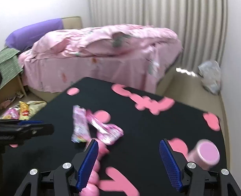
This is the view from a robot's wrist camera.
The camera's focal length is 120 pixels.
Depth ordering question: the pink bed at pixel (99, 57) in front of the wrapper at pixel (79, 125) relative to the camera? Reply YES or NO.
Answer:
NO
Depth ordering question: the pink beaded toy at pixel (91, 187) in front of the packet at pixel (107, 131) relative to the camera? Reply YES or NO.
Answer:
YES
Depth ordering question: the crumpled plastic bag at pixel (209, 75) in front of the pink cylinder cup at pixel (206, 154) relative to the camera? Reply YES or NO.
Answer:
NO
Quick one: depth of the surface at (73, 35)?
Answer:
69.5 cm
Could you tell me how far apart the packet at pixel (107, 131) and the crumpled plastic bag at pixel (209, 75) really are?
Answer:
163.1 cm
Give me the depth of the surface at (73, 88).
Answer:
42.0 cm
